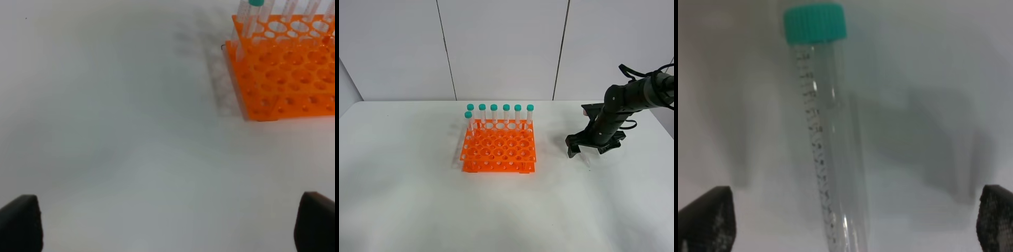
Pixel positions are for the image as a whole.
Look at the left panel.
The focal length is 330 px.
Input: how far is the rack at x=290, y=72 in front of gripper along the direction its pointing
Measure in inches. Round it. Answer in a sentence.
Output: Measured along the approach axis, the fingertips are short of the rack at x=290, y=72 by 15 inches.
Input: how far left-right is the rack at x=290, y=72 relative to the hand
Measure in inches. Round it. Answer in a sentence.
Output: The left-right offset of the rack at x=290, y=72 with respect to the end effector is 7 inches right.
